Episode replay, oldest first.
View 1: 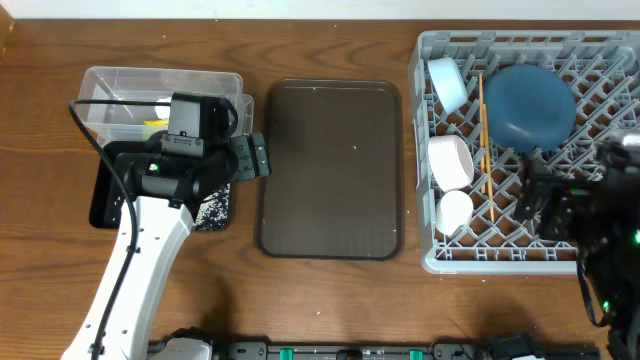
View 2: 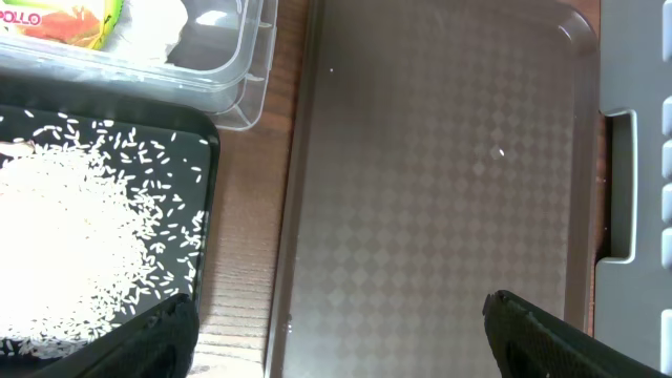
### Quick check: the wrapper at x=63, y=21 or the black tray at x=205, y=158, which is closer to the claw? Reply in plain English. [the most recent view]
Looks like the black tray.

